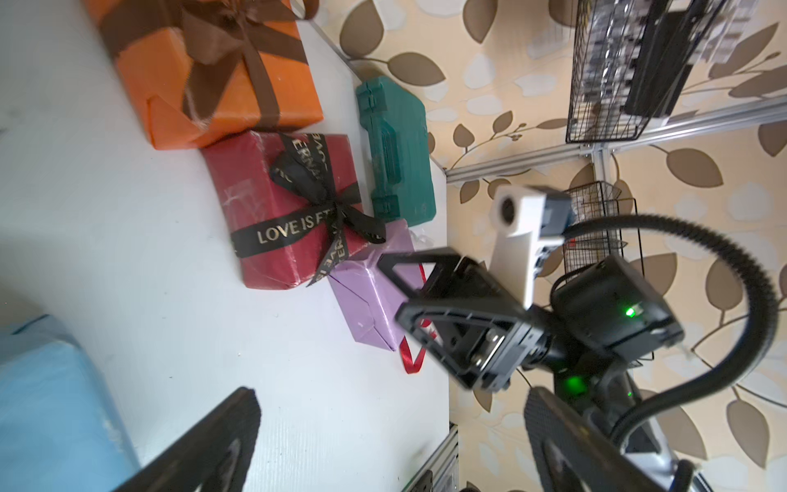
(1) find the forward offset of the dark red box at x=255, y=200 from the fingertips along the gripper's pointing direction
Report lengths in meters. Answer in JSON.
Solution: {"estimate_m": 0.170}
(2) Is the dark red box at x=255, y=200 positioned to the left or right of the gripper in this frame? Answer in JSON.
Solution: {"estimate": "left"}
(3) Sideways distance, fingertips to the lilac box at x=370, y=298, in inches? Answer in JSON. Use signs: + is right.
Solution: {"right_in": -1.2}
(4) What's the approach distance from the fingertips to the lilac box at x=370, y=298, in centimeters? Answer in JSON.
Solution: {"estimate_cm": 23.4}
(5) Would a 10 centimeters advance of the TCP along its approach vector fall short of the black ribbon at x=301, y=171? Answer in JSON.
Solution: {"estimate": true}
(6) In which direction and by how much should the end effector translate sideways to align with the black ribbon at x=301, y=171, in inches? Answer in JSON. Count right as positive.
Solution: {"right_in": -3.1}
